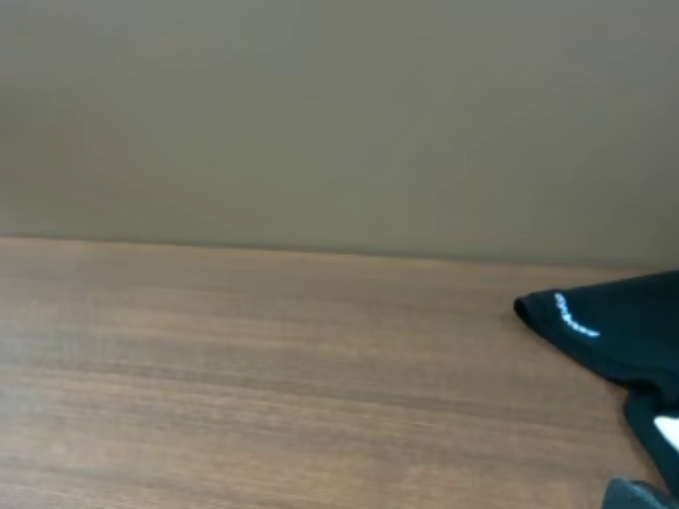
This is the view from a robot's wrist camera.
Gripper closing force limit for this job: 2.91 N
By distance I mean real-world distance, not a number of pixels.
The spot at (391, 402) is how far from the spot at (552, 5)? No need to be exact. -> ~332 mm.
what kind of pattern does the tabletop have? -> It has a brown wood-grain pattern with streaks running roughly side to side.
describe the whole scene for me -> A brown surface takes up the lower part of the view, with a plain grayish-beige wall behind it. Most of the surface is clear, and a dark item is partly cut off on the right. A bit of something dark also shows at the bottom right corner.
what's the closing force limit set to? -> 2.91 N
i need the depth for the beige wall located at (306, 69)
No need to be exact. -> ~574 mm.
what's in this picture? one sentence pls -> A mostly empty wood-grain surface against a plain wall, with a black fabric-like item with white markings at the right edge.
